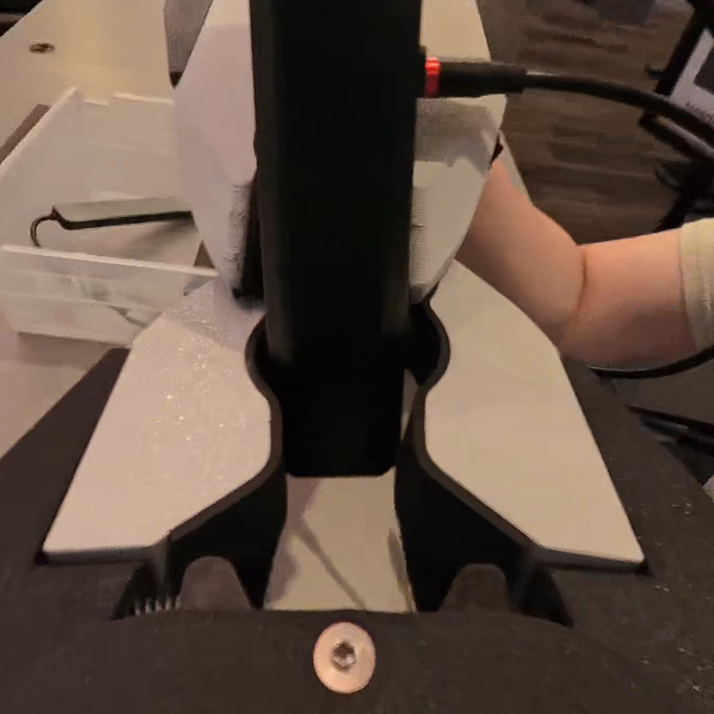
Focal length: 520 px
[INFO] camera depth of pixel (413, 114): 7.2 cm.
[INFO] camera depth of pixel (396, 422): 9.9 cm.
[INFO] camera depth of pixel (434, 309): 10.4 cm.
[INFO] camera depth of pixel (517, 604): 7.1 cm.
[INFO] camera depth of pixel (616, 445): 7.9 cm.
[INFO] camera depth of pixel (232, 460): 7.5 cm.
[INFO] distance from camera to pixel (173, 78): 11.5 cm.
